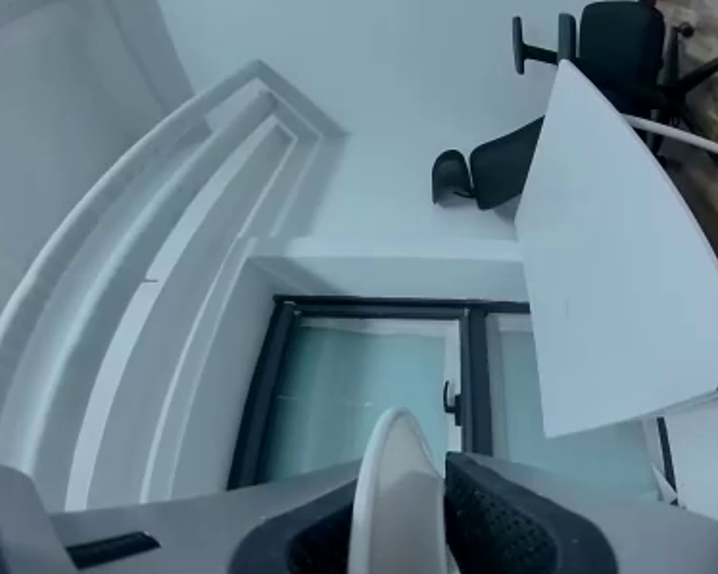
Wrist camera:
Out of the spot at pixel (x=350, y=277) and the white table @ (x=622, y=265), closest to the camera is the white table @ (x=622, y=265).
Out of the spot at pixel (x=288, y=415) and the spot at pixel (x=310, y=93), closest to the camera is the spot at pixel (x=288, y=415).
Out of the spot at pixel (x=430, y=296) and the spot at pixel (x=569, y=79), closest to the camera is the spot at pixel (x=569, y=79).
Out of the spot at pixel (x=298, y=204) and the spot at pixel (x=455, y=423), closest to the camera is the spot at pixel (x=455, y=423).
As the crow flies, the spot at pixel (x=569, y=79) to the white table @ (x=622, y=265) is 19.7 in.
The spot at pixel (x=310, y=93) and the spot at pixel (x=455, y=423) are 71.7 in apart.
